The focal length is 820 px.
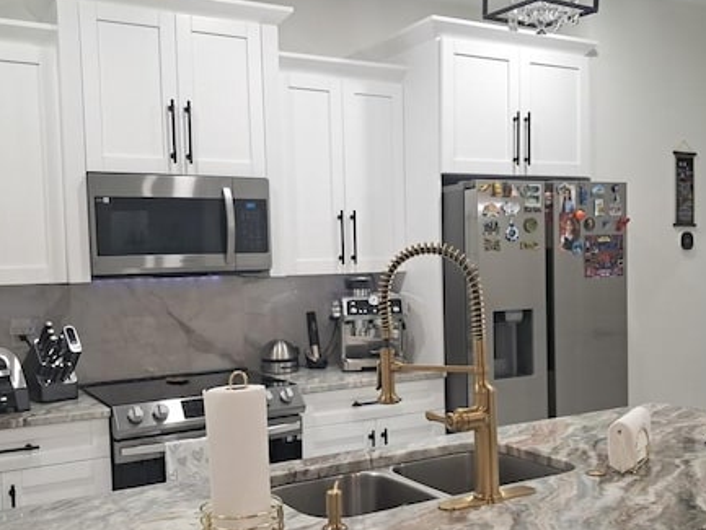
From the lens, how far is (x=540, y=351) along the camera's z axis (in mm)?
3931

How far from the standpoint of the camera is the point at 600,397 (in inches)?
161

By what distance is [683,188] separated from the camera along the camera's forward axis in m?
5.21

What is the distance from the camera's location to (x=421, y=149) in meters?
4.01

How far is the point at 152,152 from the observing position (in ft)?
11.2

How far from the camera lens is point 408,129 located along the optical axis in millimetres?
4128

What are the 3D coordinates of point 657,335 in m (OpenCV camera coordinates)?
(1.90, 0.44, 5.06)

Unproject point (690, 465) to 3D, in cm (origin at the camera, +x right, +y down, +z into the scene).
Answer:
(83, 50, 198)

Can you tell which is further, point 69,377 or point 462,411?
point 69,377

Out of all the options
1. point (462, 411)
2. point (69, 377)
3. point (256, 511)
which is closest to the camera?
point (256, 511)

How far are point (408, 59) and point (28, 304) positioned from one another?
84.3 inches

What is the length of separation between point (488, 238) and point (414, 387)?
0.78m

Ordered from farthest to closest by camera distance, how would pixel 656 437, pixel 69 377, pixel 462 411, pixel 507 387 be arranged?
pixel 507 387
pixel 69 377
pixel 656 437
pixel 462 411

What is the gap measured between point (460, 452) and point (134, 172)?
1.90m

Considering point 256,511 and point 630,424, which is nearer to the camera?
point 256,511

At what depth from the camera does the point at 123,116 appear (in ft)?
11.1

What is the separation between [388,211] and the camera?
4.15 meters

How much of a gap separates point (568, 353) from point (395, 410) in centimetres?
92

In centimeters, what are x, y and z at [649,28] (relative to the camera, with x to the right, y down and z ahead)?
(181, -144, 507)

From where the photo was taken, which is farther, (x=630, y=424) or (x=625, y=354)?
(x=625, y=354)

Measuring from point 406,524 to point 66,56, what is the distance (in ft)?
8.03

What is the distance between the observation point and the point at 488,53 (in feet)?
13.2

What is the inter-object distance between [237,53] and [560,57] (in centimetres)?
169
